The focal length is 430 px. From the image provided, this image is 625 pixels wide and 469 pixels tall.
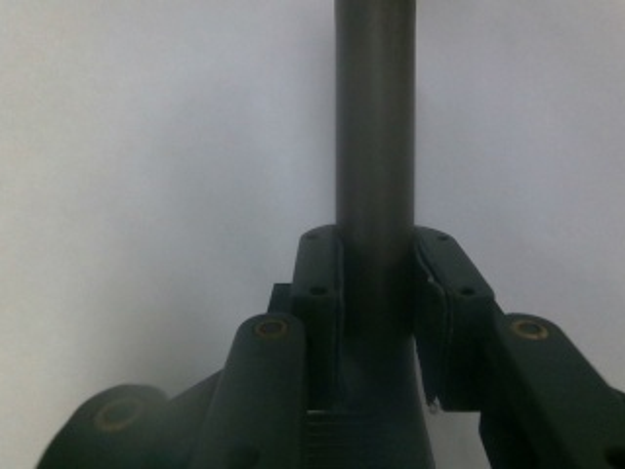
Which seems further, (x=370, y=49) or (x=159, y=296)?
(x=159, y=296)

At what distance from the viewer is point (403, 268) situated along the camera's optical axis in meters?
0.086

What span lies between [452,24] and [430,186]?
54 millimetres

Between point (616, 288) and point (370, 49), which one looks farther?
point (616, 288)

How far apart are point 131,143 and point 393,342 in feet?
0.372

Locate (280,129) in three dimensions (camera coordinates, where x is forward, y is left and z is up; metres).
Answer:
(0.141, 0.010, 0.035)

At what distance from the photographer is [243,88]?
144 millimetres

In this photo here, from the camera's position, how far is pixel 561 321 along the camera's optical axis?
12.3 cm

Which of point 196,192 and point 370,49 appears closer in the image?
point 370,49

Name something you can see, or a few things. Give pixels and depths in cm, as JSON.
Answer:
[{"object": "dark rod", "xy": [374, 118], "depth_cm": 8.0}]

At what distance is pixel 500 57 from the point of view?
0.133 m

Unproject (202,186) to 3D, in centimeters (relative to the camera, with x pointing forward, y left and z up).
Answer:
(14.3, 3.6, 1.6)

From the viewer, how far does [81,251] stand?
0.485 ft

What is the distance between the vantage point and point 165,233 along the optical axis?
14.4 cm

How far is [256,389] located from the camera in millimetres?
55

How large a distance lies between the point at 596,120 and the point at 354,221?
95 millimetres

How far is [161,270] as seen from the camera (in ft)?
0.469

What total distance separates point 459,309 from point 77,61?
0.156 metres
